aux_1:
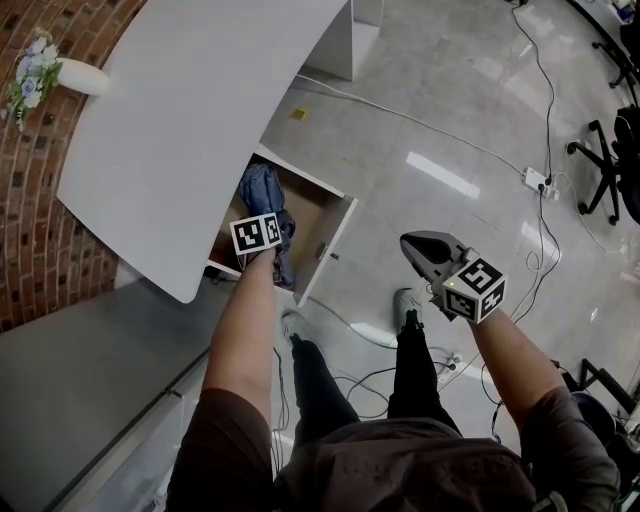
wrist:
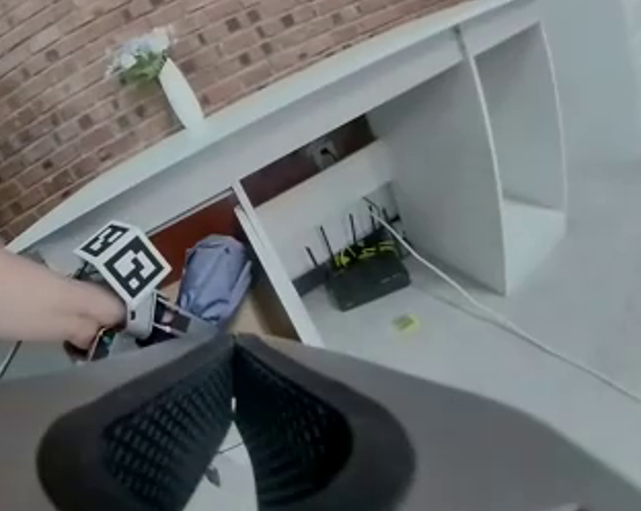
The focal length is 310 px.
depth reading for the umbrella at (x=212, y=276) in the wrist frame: 398 mm
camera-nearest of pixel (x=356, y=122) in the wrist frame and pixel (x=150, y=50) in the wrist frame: Pixel (x=150, y=50) in the wrist frame
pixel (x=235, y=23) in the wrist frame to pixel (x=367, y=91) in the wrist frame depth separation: 312 mm
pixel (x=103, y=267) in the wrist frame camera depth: 262 mm
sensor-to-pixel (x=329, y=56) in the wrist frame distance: 945 mm
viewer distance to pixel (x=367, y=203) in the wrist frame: 1105 mm
